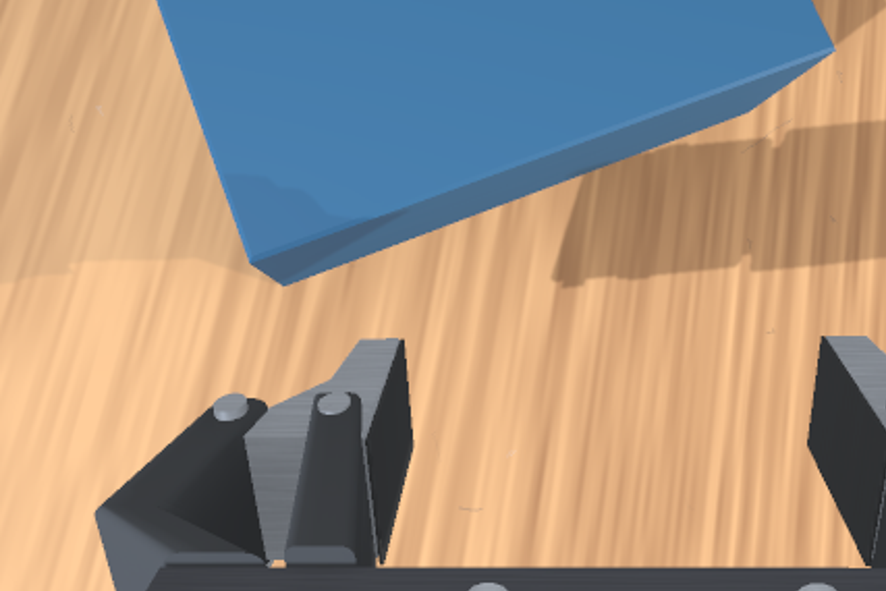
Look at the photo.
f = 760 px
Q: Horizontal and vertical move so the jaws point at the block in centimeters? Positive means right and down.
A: -2.4, -5.1
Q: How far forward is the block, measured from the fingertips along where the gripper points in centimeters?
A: 5.1
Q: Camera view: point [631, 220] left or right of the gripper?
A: right
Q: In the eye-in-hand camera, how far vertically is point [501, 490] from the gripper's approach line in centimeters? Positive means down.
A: 5.8
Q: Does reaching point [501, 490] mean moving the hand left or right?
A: left
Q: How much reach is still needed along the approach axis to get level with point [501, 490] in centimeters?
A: 4.0
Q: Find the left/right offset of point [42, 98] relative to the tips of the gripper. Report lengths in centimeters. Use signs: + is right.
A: -14.0
